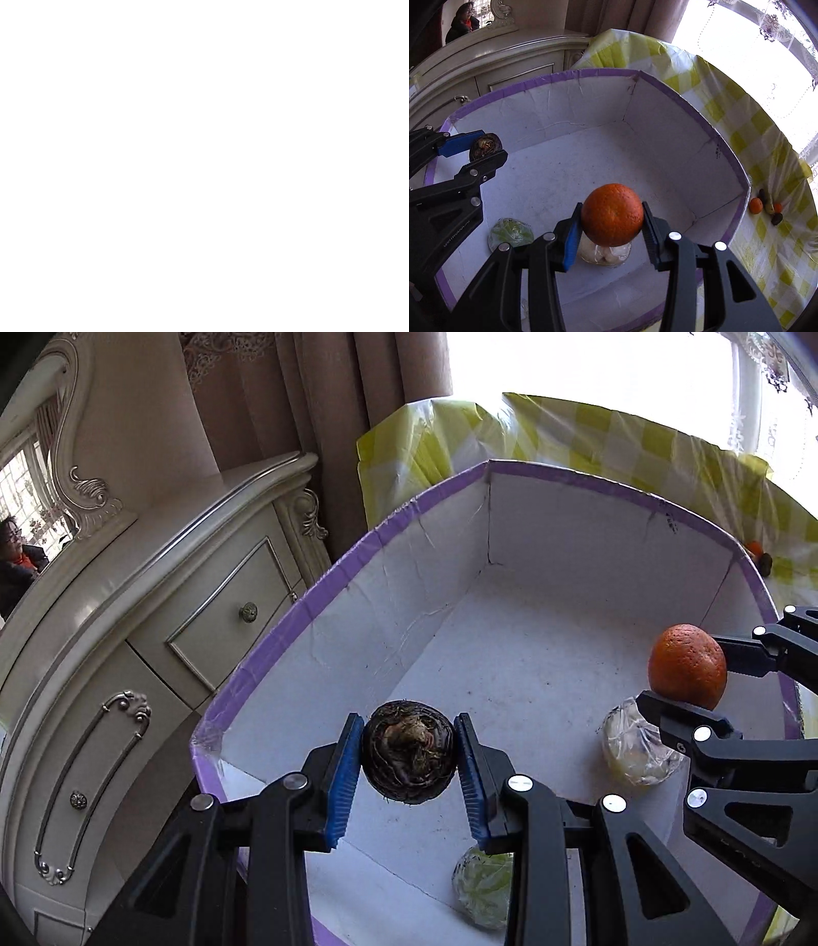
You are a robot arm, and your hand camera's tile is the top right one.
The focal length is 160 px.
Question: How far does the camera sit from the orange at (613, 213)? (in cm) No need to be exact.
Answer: 9 cm

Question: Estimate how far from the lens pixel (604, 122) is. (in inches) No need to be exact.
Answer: 12 in

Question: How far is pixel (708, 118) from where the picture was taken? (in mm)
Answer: 331 mm

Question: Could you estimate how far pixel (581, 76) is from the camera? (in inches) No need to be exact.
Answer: 8 in

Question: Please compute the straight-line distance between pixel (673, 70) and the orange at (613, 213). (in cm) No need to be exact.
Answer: 32 cm

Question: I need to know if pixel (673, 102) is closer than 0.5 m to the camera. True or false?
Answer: true

